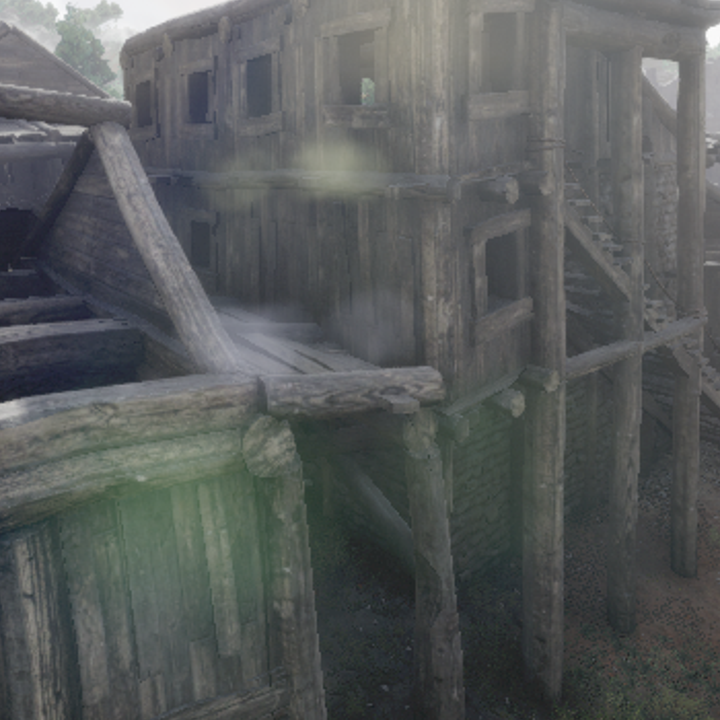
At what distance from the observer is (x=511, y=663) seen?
11.8m

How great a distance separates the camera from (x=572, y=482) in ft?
50.8

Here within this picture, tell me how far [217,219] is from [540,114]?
575 cm

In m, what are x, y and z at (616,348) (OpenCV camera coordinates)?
(3.99, -0.30, 11.00)

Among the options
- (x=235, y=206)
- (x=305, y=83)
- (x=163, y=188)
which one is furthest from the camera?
(x=163, y=188)

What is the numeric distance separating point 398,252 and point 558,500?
453 centimetres

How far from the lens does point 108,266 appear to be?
875 cm

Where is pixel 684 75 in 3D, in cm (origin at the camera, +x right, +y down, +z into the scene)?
(568, -509, 1150)

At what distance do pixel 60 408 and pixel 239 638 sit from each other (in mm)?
2825

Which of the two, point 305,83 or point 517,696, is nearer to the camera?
point 305,83

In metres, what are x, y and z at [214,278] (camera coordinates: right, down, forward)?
(-2.68, -1.54, 11.78)

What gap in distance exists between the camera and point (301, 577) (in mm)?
6839

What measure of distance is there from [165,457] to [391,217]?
168 inches

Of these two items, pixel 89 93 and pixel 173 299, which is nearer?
pixel 173 299

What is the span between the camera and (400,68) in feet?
25.0

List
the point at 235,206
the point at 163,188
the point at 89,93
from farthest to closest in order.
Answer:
1. the point at 89,93
2. the point at 163,188
3. the point at 235,206

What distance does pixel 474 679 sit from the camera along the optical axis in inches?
449

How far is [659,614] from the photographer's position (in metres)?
13.4

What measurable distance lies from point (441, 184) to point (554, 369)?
11.8ft

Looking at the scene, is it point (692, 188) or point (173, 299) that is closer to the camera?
point (173, 299)

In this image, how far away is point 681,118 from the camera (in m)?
11.8

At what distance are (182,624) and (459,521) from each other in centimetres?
741

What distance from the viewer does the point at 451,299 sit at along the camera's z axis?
324 inches
